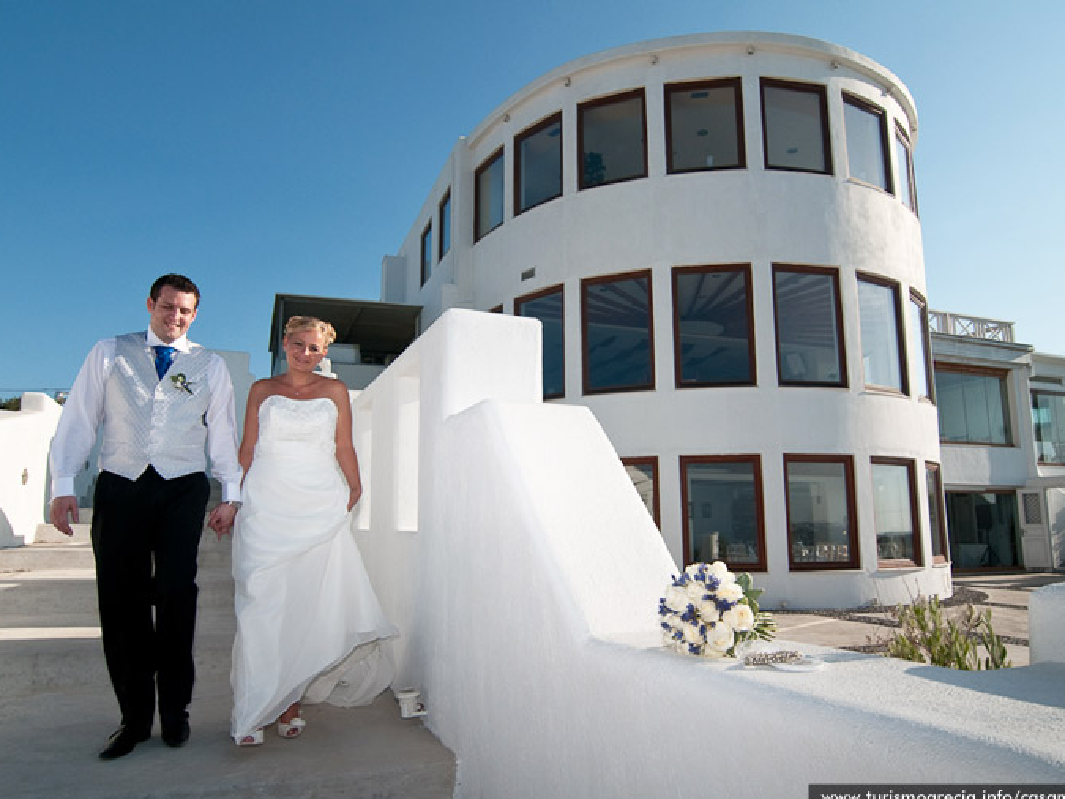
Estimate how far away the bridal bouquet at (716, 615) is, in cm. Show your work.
Opposite edges: (658, 621), (774, 621)
True span ≈ 29.4 cm
Span in pixels = 774 − 658 = 116 px
Focal length ≈ 710 px
Distance from the camera = focal length × true span / span in pixels = 710 × 29.4 / 116 = 179.9 cm
